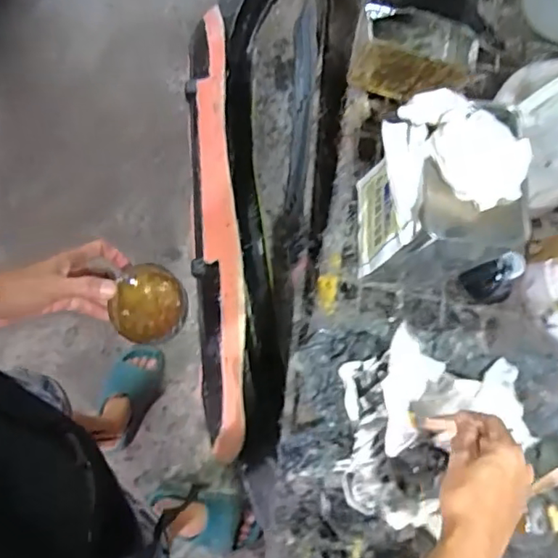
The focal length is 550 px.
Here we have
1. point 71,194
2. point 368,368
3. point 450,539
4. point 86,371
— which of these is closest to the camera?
point 450,539

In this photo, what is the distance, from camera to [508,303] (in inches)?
31.41

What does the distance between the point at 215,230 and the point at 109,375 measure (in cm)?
60.3

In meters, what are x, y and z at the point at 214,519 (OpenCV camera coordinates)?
(-0.160, 0.577, 1.418)

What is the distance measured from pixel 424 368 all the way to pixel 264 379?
2.405ft

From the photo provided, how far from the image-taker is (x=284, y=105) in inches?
67.42

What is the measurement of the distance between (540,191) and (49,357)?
4.246 ft

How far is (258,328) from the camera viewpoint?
4.654 ft

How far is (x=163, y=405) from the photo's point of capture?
1.48m

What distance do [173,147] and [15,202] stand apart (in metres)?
0.52

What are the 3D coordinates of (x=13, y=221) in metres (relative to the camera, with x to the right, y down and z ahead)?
(-0.839, -0.183, 1.698)

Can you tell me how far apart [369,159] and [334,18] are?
43.65 inches

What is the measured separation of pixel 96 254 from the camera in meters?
0.58

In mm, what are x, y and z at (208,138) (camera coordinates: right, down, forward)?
(-162, -324, 1225)

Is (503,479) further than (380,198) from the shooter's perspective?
No

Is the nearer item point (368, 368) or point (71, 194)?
point (368, 368)

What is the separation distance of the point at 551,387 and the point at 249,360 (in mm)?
790

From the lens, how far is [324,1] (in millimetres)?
1747

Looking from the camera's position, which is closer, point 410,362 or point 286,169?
point 410,362

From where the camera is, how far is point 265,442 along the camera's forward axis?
1.35 meters

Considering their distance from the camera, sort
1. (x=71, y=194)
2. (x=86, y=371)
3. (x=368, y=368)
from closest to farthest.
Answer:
(x=368, y=368), (x=86, y=371), (x=71, y=194)

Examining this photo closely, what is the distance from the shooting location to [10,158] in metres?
1.65

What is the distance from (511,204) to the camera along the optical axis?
0.55 m
